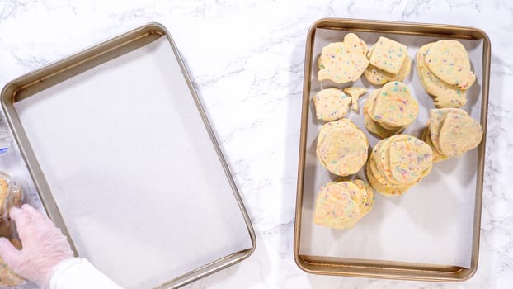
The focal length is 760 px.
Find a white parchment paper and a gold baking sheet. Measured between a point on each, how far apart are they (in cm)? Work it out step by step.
White parchment paper: at (413, 210), depth ≈ 136.6 cm
Gold baking sheet: at (313, 177), depth ≈ 136.2 cm
Difference across the image ≈ 18.9 cm
Depth difference = 136.6 - 136.2 = 0.4 cm
Distance = √(difference across the image² + depth difference²) = √(18.9² + 0.4²) = 18.9 cm
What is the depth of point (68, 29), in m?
1.42
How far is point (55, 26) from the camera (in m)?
1.42
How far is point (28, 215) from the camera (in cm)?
131.7
